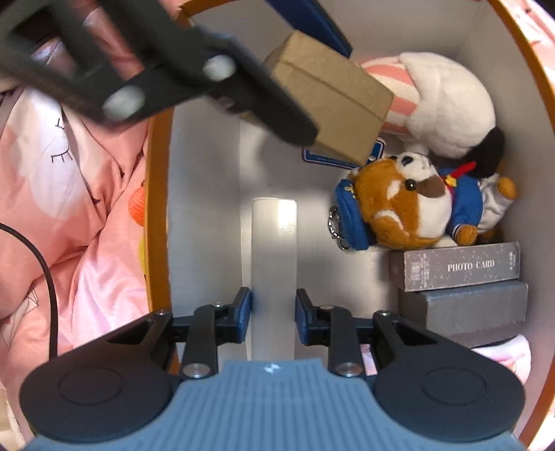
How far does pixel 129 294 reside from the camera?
24.0cm

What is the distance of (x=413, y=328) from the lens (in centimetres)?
7.3

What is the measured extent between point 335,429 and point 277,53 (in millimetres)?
132

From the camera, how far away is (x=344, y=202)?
0.160 metres

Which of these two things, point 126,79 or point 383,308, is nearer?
point 126,79

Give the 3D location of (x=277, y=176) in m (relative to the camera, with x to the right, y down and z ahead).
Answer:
(0.002, -0.047, 0.213)

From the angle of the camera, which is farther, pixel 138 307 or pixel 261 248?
pixel 138 307

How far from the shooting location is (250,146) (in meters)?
0.218

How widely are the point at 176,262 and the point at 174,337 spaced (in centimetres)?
4.9

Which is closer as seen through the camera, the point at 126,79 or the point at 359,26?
the point at 126,79

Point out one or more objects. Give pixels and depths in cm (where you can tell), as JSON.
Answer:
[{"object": "long white box", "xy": [274, 264], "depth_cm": 12.2}, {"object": "blue card", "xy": [333, 158]}]

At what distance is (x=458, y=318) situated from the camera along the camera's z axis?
11.0cm

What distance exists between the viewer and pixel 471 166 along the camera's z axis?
128mm

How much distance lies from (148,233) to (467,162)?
195 mm

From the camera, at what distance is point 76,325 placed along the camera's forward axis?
22.2cm

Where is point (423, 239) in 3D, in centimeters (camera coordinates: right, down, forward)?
(8.8, 0.4, 13.5)

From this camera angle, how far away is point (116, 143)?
0.778ft

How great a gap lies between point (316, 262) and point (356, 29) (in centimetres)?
19.1
